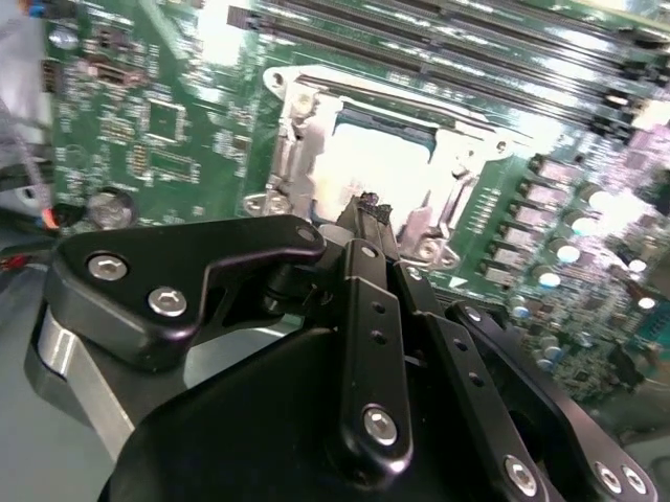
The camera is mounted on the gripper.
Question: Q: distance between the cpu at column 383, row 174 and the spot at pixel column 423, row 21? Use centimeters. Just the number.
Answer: 5.7

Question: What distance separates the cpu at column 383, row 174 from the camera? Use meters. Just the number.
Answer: 0.171

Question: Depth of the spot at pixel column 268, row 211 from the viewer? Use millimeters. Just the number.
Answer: 187

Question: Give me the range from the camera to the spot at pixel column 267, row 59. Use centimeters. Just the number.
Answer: 16.2

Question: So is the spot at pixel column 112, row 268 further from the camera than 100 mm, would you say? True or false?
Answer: False.

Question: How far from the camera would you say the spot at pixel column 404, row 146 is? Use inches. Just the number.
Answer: 6.5

